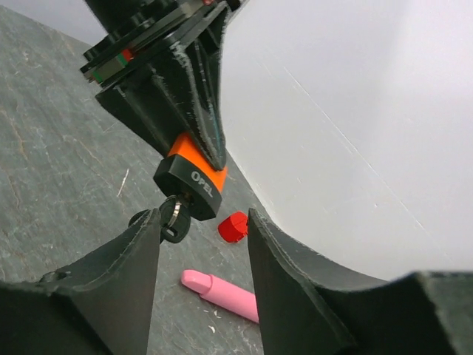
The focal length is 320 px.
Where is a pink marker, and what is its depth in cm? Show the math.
Location: (218, 291)
Edges: (217, 304), (227, 282)
Size in the image = √((227 − 217)² + (304 − 282)²) = 24 px
Actual size ≈ 3.0 cm
Depth = focal length × actual size / size in the image = 320 × 3.0 / 24 = 40.0 cm
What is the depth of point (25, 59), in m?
0.486
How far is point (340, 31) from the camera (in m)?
0.686
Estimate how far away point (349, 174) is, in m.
0.661
